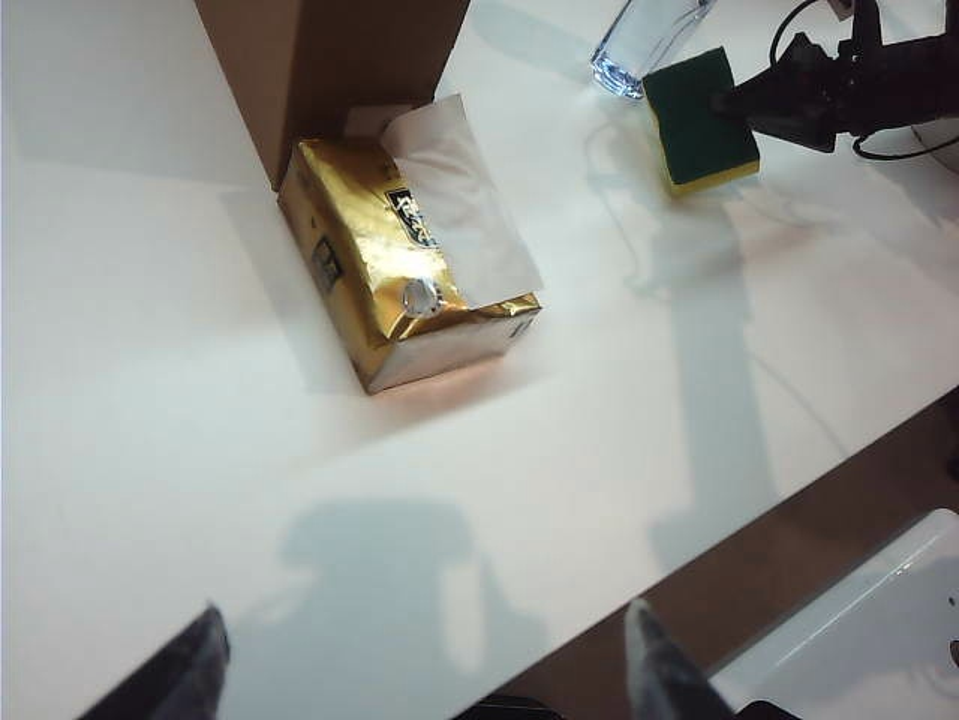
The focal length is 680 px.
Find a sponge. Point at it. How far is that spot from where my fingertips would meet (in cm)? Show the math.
Where the fingertips would meet: at (425, 634), depth: about 9.5 cm
Sponge: at (699, 120), depth: about 54.7 cm
Ahead = object depth - fingertip depth = 54.7 - 9.5 = 45.2 cm
Right of the fingertips: about 17.5 cm
Down from the fingertips: about -23.1 cm
Total distance = sqrt(ahead^2 + right^2 + down^2) = sqrt(45.2^2 + 17.5^2 + (-23.1)^2) = 53.7 cm
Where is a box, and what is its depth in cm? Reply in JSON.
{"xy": [330, 60], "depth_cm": 34.5}
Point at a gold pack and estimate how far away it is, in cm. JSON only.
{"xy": [408, 263], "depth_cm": 35.7}
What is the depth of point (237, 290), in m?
0.379
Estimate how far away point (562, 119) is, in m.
0.568
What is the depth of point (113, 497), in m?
0.309
